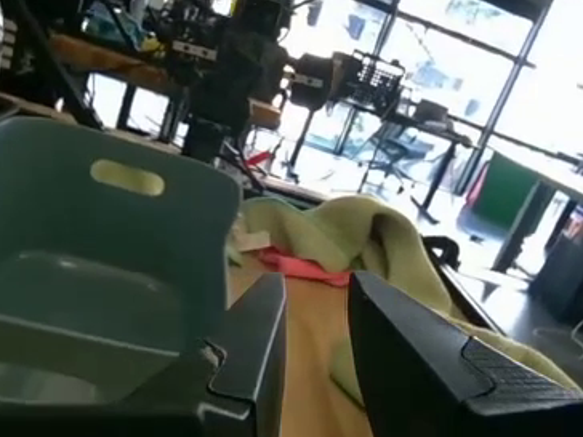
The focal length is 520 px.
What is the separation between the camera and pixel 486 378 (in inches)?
2.56

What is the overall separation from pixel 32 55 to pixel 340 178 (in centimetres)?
352.7

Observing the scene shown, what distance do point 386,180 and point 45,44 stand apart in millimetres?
3626

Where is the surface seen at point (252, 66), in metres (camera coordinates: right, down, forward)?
(-0.041, -0.158, 0.539)

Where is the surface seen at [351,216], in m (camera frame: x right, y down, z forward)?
(0.070, -0.002, 0.625)

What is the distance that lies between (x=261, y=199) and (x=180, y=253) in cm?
21.6

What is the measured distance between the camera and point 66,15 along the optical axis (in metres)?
1.747

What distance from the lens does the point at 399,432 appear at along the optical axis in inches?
3.13

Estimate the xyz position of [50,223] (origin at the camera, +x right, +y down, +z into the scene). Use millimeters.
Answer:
(-198, 4, 423)

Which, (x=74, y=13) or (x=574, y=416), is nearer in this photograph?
(x=574, y=416)

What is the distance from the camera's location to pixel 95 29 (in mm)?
1769

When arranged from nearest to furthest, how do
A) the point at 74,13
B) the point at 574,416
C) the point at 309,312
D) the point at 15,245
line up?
1. the point at 574,416
2. the point at 15,245
3. the point at 309,312
4. the point at 74,13

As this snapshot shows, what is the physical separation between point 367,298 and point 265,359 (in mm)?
30

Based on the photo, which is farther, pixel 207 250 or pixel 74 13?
pixel 74 13

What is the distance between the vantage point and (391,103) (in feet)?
12.428

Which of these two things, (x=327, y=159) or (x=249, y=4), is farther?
(x=327, y=159)

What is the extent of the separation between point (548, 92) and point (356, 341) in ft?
15.771

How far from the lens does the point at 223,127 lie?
71.9 centimetres

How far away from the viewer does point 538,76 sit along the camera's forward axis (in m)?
4.263

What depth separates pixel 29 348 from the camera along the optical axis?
18.1 centimetres

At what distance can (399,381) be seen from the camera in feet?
0.257

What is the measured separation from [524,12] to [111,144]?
14.900 feet

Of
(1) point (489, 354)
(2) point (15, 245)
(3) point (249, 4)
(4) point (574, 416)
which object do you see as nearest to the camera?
(4) point (574, 416)
